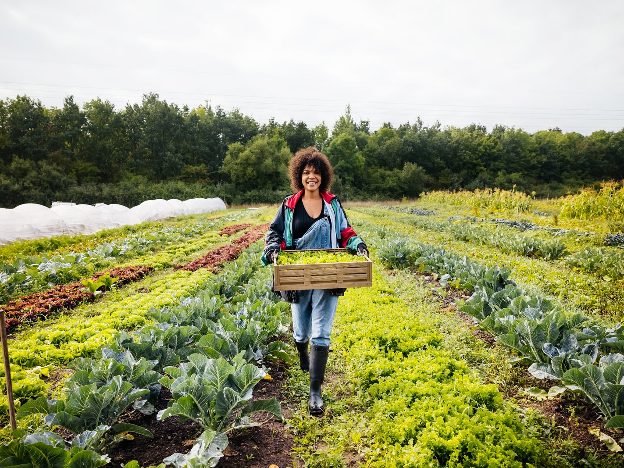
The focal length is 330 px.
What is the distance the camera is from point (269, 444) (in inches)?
105

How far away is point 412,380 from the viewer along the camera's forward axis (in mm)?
3271

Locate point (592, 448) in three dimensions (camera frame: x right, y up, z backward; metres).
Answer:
(2.11, -1.61, -2.48)

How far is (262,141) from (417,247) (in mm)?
37215

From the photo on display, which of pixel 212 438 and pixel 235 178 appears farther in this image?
pixel 235 178

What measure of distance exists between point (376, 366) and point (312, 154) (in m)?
2.31

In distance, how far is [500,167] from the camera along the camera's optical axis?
51923 millimetres

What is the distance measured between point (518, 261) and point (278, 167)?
120 ft

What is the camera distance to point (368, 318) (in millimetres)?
4877

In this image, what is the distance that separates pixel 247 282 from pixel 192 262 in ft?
9.50

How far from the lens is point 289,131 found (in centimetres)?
5291

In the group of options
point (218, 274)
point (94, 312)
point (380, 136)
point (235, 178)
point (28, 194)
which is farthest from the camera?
point (380, 136)

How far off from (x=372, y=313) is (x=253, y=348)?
2021mm

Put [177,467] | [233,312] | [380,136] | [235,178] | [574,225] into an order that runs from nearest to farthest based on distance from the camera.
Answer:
[177,467] < [233,312] < [574,225] < [235,178] < [380,136]

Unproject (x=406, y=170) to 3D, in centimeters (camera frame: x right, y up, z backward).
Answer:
(1366, 912, -4770)

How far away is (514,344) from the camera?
3.59 meters

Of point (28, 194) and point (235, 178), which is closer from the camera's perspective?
point (28, 194)

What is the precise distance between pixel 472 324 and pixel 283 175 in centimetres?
3857

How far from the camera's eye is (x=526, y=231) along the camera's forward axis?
507 inches

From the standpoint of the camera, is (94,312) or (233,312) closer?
(233,312)

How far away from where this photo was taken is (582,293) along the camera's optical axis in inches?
226

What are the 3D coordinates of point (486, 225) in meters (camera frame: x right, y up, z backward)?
(7.86, 0.38, -14.86)

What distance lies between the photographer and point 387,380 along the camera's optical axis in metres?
3.26
